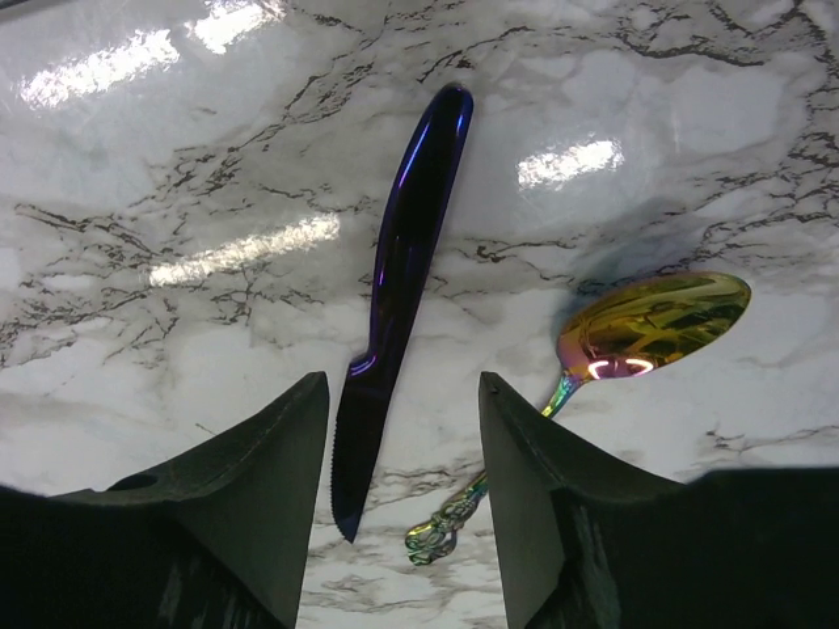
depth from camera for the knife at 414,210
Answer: ~15.4 cm
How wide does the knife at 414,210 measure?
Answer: ~1.6 cm
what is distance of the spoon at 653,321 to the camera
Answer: ~15.0 cm
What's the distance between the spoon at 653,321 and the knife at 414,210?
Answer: ~7.8 cm
